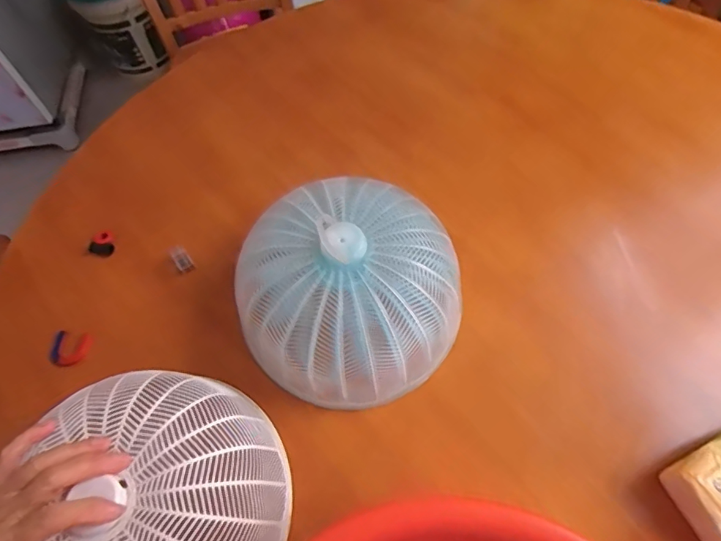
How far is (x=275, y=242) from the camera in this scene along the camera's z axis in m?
0.464

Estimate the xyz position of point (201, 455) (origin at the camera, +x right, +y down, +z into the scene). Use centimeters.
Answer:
(-12.4, 14.5, 37.4)

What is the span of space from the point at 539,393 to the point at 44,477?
1.447 feet

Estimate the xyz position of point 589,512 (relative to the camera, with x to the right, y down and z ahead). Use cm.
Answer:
(20.7, 21.9, 43.3)

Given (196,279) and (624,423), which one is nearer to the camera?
(624,423)

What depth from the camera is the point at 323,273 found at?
1.434 feet

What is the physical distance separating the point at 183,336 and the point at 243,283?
5.45 inches

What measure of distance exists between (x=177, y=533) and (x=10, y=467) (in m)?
0.140

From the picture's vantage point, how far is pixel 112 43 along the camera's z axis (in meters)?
1.677

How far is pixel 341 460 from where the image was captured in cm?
46.5

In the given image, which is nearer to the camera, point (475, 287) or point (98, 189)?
point (475, 287)

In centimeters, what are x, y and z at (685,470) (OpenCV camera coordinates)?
(28.0, 17.2, 41.2)

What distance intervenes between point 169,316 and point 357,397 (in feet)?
0.795

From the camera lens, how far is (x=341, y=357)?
440 mm

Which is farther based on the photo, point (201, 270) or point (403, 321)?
point (201, 270)

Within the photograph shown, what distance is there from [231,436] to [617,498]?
0.352 m

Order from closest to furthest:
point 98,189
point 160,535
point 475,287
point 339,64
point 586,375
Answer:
point 160,535, point 586,375, point 475,287, point 98,189, point 339,64

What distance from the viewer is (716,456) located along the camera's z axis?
41.0cm

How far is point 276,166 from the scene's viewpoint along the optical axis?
0.687 m

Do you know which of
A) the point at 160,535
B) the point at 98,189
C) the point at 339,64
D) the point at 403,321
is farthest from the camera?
the point at 339,64

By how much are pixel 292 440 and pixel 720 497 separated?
14.76 inches

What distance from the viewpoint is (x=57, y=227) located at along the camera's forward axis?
604 mm

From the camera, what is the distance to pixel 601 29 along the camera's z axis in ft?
2.365
